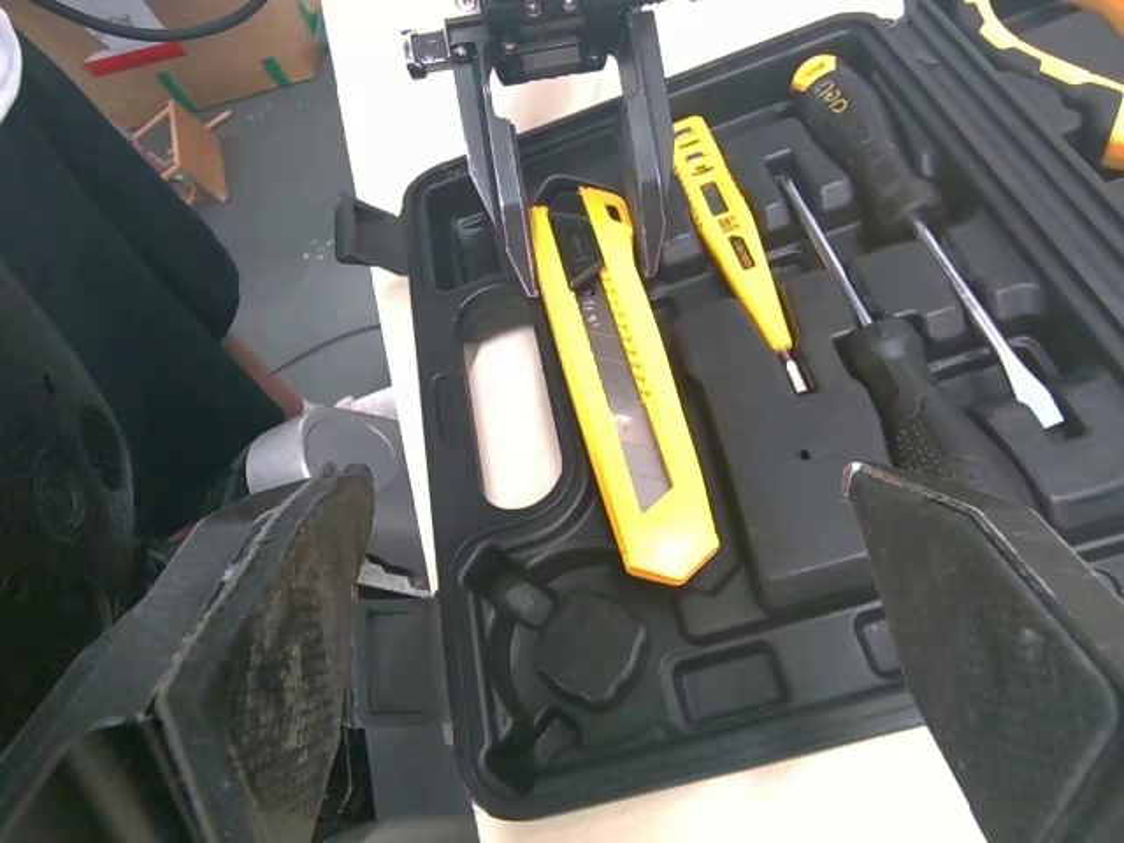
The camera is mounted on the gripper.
Find a yellow tester pen. Give the pixel, then the depth in centimetres. Not visible? Then just say 'absent'.
Answer:
<726, 194>, 23.4 cm
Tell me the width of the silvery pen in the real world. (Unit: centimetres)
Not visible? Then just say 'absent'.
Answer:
absent
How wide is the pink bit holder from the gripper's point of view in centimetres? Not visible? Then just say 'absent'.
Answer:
absent
